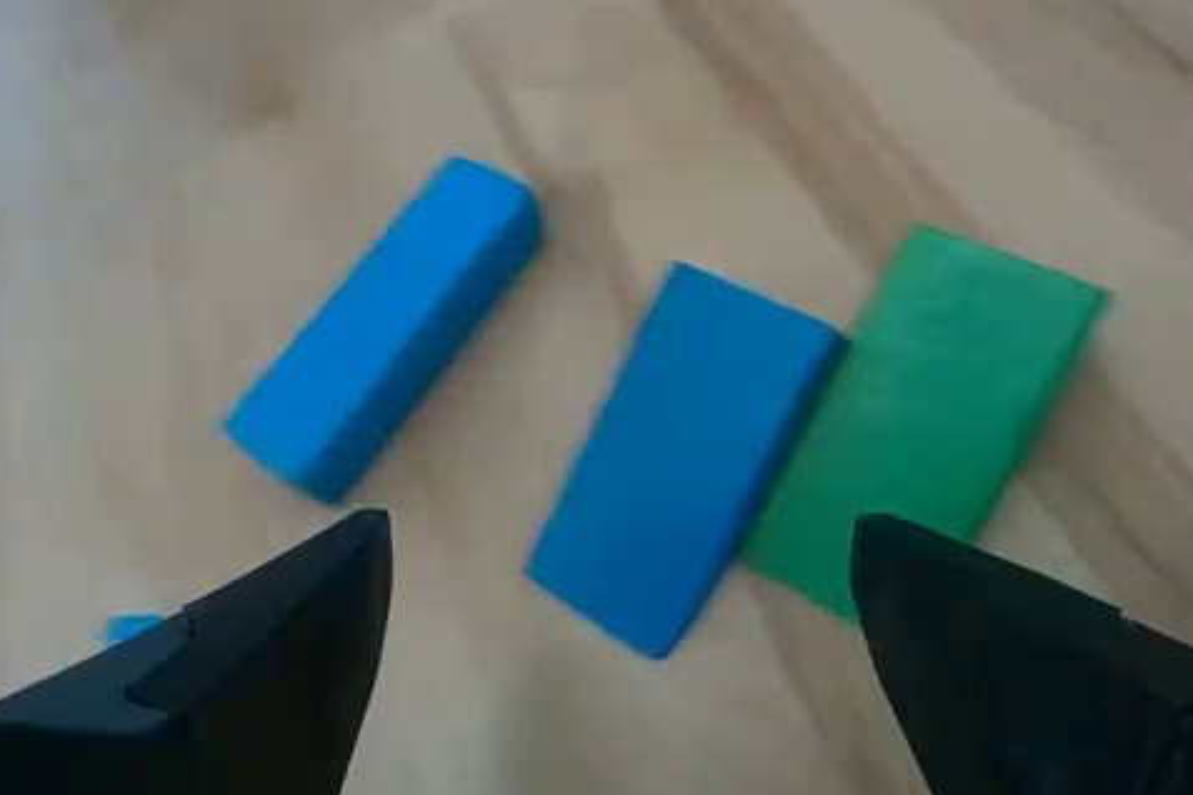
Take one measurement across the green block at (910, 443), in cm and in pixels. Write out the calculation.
True size ≈ 6.0 cm
Edge pixels: (823, 603), (1013, 256)
Size in the image = √((1013 − 823)² + (603 − 256)²) = 396 px
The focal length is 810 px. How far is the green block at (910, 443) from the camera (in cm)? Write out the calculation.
Depth = focal length × true size / size in the image = 810 × 6.0 / 396 = 12.3 cm
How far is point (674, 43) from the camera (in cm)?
19.2
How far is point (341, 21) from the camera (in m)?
0.230
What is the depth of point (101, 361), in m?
0.196
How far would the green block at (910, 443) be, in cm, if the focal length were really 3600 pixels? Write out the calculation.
Depth = focal length × true size / size in the image = 3600 × 6.0 / 396 = 54.5 cm
